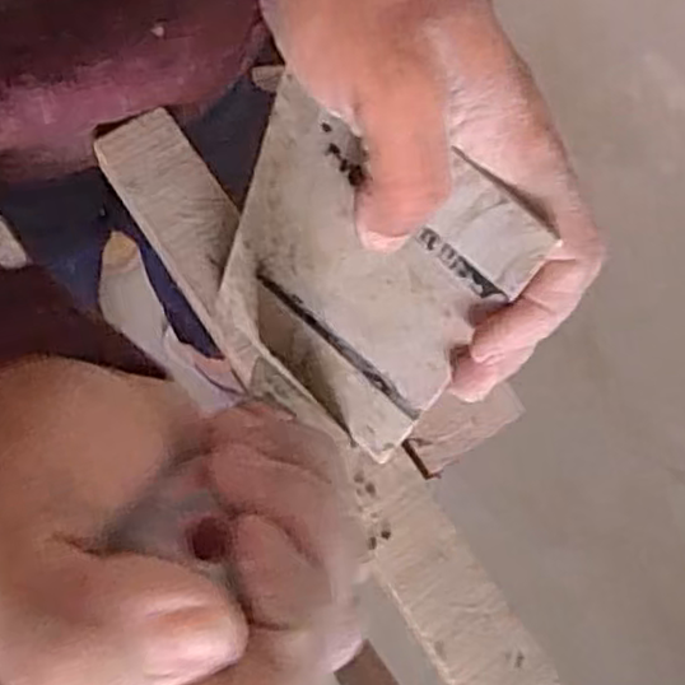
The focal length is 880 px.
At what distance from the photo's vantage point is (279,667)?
0.157m

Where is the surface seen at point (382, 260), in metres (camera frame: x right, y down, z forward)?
(0.013, -0.026, 0.280)

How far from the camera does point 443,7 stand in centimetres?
21.4

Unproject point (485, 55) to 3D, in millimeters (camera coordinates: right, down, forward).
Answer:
(36, -72, 220)

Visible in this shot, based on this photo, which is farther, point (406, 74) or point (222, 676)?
point (406, 74)

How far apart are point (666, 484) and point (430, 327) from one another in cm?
107.4

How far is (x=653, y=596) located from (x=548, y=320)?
1.066 metres

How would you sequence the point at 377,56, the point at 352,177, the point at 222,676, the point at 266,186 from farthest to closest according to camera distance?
the point at 266,186
the point at 352,177
the point at 377,56
the point at 222,676

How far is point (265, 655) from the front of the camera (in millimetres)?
158

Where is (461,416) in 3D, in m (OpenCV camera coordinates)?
(0.050, 0.031, 0.372)

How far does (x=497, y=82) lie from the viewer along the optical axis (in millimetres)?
222

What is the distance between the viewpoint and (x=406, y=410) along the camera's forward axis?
0.319m

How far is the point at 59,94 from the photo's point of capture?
35.2 centimetres

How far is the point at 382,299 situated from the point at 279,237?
0.152 ft

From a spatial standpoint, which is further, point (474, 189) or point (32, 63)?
point (32, 63)

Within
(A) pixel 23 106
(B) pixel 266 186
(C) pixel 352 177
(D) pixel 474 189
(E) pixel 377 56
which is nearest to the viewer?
(E) pixel 377 56

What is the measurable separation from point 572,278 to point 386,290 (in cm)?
6.4

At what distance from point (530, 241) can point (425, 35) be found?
0.061m

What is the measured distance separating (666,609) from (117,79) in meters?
1.079

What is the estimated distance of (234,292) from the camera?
0.349m

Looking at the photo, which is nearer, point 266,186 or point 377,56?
point 377,56

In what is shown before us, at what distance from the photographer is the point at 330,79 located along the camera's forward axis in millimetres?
221

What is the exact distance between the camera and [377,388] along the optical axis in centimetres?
32.2
